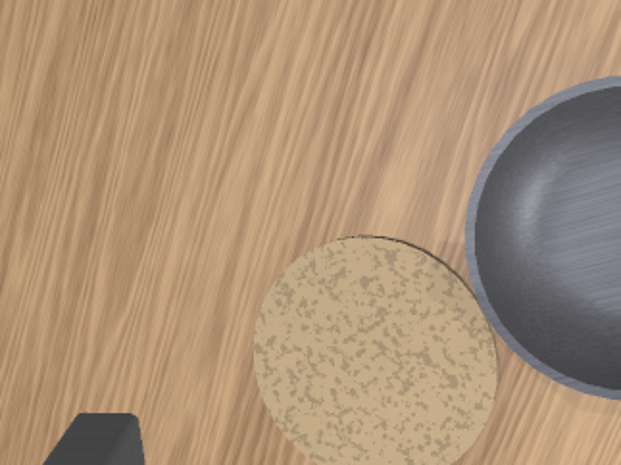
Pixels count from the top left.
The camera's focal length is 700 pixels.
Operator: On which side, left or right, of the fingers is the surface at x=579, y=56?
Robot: right
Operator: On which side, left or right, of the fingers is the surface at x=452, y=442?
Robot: right
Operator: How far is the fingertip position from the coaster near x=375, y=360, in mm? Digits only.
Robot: 131
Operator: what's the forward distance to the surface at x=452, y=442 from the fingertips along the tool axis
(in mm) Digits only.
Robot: 103
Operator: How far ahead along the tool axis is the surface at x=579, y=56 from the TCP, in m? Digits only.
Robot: 0.130
